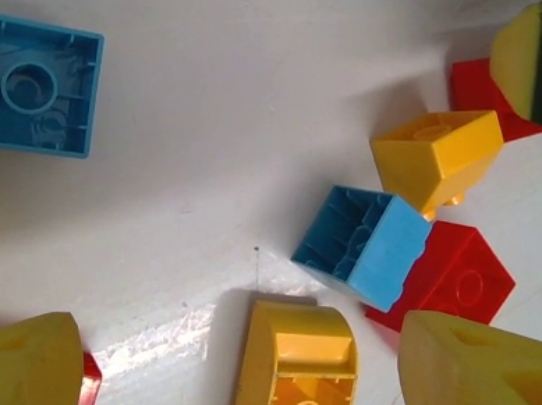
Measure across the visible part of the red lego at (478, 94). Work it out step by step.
True span: about 3.7 cm
Edge pixels: (454, 63), (514, 140)
Apparent span = sqrt((514 - 454)^2 + (140 - 63)^2) = 98 px
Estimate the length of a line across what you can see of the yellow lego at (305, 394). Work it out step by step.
True span: about 3.6 cm
Edge pixels: (238, 383), (351, 402)
Apparent span = sqrt((351 - 238)^2 + (402 - 383)^2) = 115 px
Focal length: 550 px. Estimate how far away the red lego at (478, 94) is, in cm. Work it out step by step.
Distance from the camera = focal length * true span / apparent span = 550 * 3.7 / 98 = 20.8 cm
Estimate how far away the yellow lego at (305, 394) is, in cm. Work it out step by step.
Distance from the camera = focal length * true span / apparent span = 550 * 3.6 / 115 = 17.2 cm
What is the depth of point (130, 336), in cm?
16.5
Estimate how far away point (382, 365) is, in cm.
20.6
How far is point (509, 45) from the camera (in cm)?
17.1
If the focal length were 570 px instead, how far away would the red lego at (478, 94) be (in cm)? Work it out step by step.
Distance from the camera = focal length * true span / apparent span = 570 * 3.7 / 98 = 21.5 cm
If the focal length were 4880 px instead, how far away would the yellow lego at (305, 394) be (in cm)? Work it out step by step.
Distance from the camera = focal length * true span / apparent span = 4880 * 3.6 / 115 = 152.8 cm
